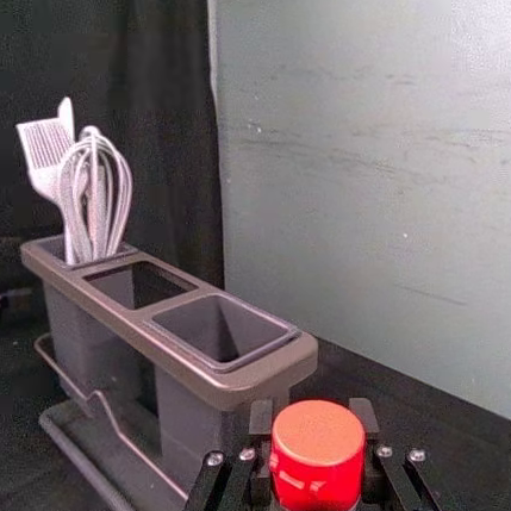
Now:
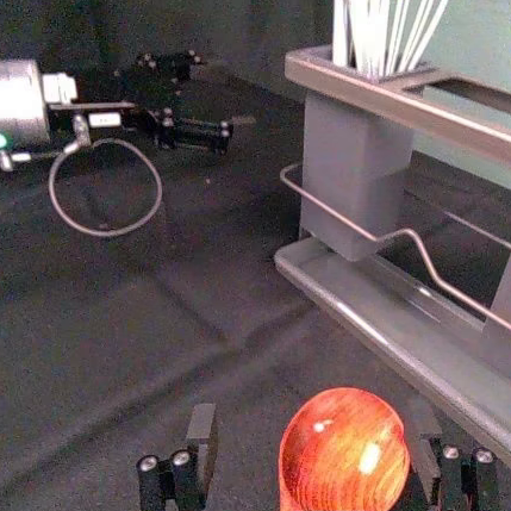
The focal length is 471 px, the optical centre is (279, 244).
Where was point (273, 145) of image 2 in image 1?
hidden
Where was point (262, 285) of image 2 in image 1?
[26, 447]
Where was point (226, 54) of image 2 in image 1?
hidden
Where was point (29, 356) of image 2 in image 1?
out of view
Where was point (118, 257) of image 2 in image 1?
out of view
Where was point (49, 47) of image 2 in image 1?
out of view
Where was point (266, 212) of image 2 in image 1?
hidden
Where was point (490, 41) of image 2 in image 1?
[308, 196]
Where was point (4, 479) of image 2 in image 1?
out of view
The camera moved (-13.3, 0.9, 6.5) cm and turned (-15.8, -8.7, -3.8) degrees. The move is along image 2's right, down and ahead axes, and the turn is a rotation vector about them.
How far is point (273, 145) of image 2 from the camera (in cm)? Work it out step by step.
Match in image 1: hidden, so can't triangulate
Depth by eye: about 55.6 cm
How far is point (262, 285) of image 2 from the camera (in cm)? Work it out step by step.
Match in image 1: (26, 447)
Lens distortion: small
With the camera's turn undone = (26, 447) rotated by (15.8, 8.7, 3.8) degrees = (118, 286)
Parallax in x = 118 - 262 = -144 px
Pixels from centre = 118 - 279 = -161 px
Depth = (focal length * move right - pixels from centre * move ahead) / parallax = (471 * (-13.3) - (-161) * 6.5) / (-144) = (-6264.3 - (-1046.5)) / (-144) = -5217.8 / (-144) = 36.2 cm
